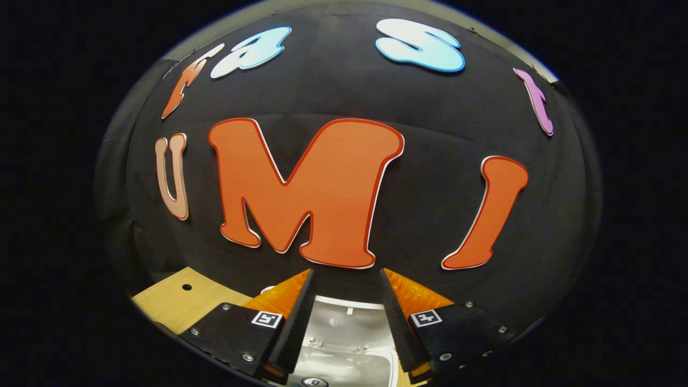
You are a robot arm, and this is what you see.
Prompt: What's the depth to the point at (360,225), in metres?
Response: Looks like 0.279 metres.

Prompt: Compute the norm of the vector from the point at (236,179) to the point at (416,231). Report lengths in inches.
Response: Estimated: 13.6 inches.

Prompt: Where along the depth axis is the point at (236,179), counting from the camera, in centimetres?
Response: The point at (236,179) sits about 27.0 centimetres away.

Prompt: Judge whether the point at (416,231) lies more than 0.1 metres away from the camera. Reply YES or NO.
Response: YES

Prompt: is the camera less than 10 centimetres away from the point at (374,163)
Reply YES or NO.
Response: NO

